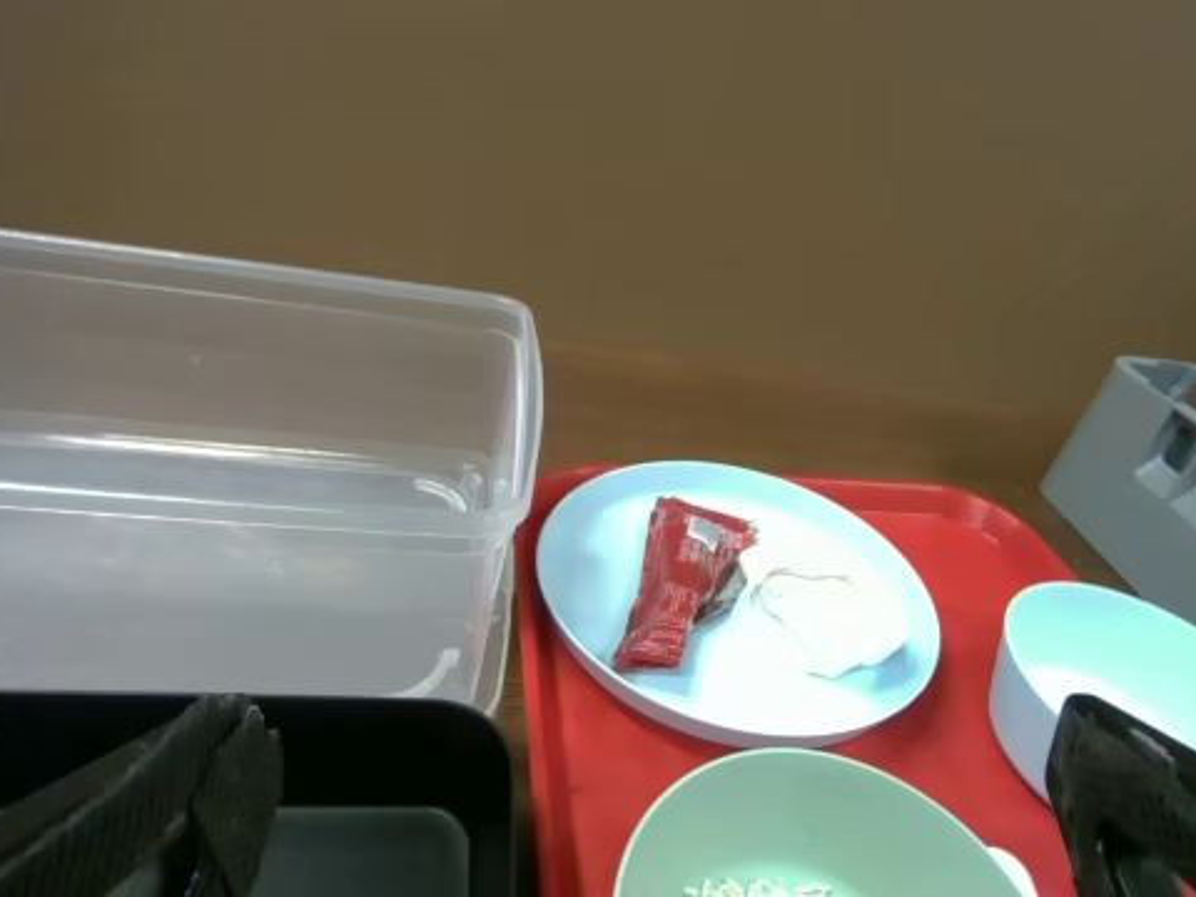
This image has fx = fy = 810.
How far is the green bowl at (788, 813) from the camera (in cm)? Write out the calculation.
Physical size ≈ 9.9 cm
Opposite edges: (641, 822), (960, 822)
Apparent size = 960 − 641 = 319 px
Distance from the camera = focal length × physical size / apparent size = 810 × 9.9 / 319 = 25.1 cm
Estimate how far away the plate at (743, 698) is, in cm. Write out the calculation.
Physical size ≈ 18.0 cm
Opposite edges: (538, 541), (931, 672)
Apparent size = √((931 − 538)² + (672 − 541)²) = 414 px
Distance from the camera = focal length × physical size / apparent size = 810 × 18.0 / 414 = 35.2 cm
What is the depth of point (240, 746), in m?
0.088
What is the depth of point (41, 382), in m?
0.377
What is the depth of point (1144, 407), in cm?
47.2
